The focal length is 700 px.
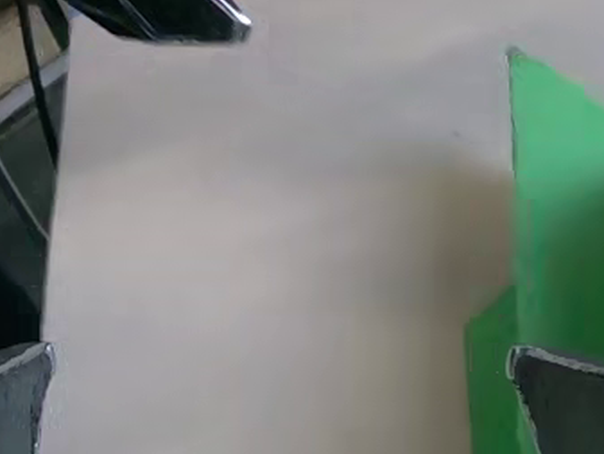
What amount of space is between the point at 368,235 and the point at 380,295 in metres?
0.02

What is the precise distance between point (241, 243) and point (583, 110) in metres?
0.10

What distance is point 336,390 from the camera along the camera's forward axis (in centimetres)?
16.5

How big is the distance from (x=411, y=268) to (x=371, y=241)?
16mm

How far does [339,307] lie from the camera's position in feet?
0.60

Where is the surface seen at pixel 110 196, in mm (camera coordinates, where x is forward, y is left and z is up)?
(243, 67, 11)

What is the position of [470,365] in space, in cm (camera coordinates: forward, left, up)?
(16.3, -3.8, -3.2)

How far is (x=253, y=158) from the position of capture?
0.24 metres

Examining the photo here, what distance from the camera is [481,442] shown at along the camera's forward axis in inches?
5.83

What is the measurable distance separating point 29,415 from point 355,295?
0.354 ft

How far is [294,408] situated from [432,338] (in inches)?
1.46

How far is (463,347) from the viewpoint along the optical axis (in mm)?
166

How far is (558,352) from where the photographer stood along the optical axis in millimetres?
100

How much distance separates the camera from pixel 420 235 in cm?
19.6

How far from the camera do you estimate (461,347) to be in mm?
166

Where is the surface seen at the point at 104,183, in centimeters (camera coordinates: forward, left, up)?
(25.0, 7.1, 1.5)

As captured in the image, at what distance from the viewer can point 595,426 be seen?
0.273ft

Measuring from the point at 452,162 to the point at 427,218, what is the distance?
24 mm
